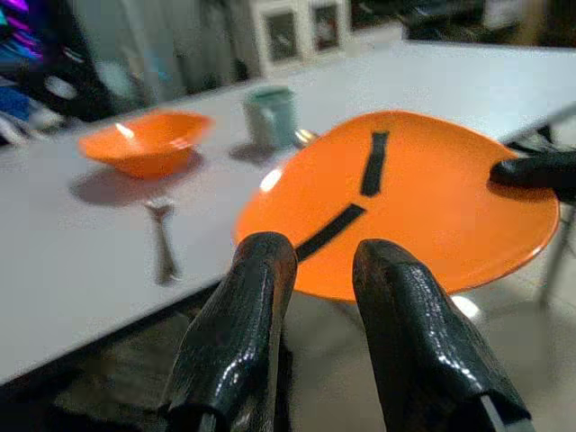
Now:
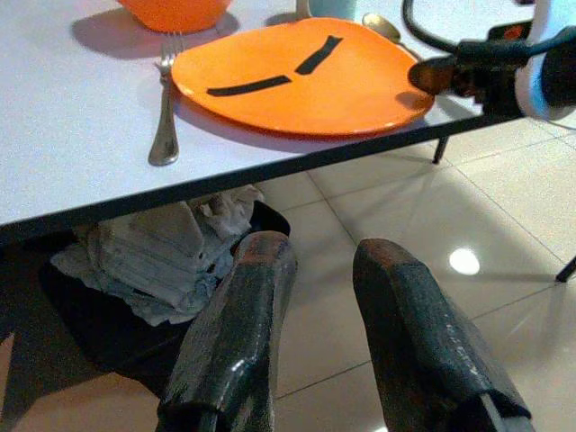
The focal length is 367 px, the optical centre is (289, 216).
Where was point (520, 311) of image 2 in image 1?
[520, 347]
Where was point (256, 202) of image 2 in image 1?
hidden
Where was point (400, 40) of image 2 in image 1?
hidden
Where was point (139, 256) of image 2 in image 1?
[145, 376]
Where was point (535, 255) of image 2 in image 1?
[516, 288]
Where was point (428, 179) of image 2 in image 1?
hidden
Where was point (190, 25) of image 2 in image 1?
[168, 169]
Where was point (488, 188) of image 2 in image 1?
hidden
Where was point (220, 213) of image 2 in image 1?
hidden
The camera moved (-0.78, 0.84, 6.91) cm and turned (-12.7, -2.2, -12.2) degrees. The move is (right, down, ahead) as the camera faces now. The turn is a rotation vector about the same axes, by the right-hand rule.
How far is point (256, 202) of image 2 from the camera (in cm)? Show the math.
In image 1: hidden, so can't triangulate
Depth by eye ~ 87.6 cm
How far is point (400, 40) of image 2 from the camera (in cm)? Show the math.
In image 1: hidden, so can't triangulate
Depth by eye ~ 41.6 cm
